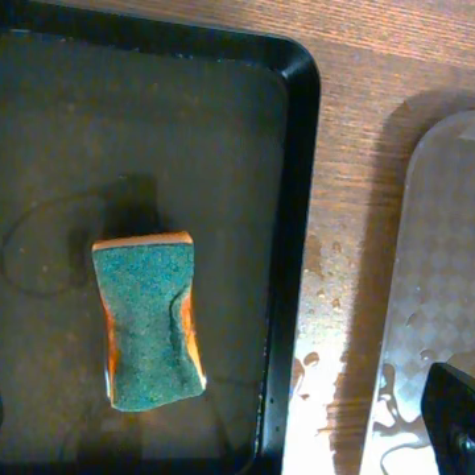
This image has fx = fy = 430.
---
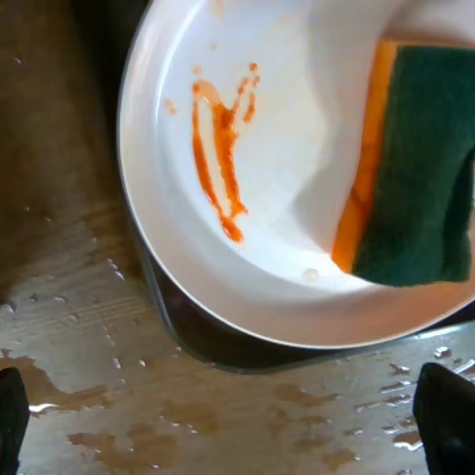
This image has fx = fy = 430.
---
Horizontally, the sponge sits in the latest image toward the right.
